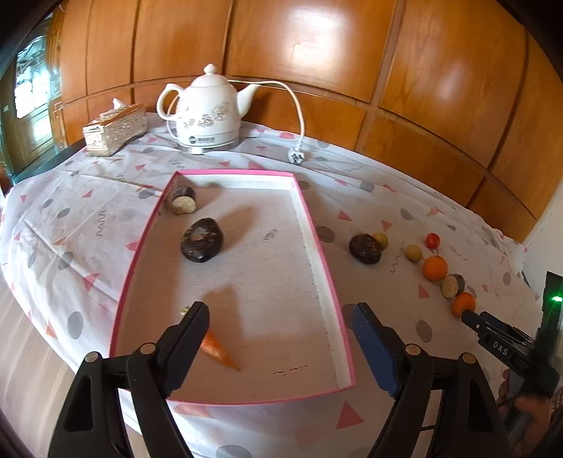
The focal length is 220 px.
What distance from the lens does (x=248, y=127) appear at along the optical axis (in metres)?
0.488

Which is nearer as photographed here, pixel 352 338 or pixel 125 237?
pixel 352 338

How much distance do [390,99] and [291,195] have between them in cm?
35.5

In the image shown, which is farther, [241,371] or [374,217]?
[374,217]

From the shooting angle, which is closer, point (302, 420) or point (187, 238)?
point (302, 420)

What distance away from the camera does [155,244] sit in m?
0.225

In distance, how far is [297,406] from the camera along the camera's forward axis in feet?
0.454

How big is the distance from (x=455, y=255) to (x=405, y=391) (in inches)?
16.58

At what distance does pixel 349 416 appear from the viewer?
0.134m

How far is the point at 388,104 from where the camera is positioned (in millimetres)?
376

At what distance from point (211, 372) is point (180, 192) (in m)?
0.212

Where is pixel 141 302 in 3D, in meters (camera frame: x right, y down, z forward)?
(-0.134, 0.056, 0.173)

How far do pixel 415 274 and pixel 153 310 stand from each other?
0.332 m

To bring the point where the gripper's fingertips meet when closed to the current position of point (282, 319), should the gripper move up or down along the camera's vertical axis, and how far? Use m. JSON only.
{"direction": "down", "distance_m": 0.033}

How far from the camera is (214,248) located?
0.207 m

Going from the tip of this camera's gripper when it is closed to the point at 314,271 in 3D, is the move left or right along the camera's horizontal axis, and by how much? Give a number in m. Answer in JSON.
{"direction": "right", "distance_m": 0.037}

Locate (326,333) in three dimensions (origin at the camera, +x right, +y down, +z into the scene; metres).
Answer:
(0.044, 0.082, 0.185)

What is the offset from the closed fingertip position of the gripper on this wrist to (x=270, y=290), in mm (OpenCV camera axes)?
(-9, 10, 79)

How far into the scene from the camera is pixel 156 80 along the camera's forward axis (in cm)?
45.0

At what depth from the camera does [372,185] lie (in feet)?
1.262

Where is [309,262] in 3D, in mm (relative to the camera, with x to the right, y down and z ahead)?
(34, 19, 242)

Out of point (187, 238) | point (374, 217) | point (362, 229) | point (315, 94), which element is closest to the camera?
point (187, 238)

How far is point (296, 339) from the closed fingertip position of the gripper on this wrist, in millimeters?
70

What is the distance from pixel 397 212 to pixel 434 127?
268 millimetres

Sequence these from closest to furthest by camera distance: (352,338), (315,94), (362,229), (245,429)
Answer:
(245,429) < (352,338) < (362,229) < (315,94)

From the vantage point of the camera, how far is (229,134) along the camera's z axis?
0.416 meters

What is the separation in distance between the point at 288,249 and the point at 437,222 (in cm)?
35.8
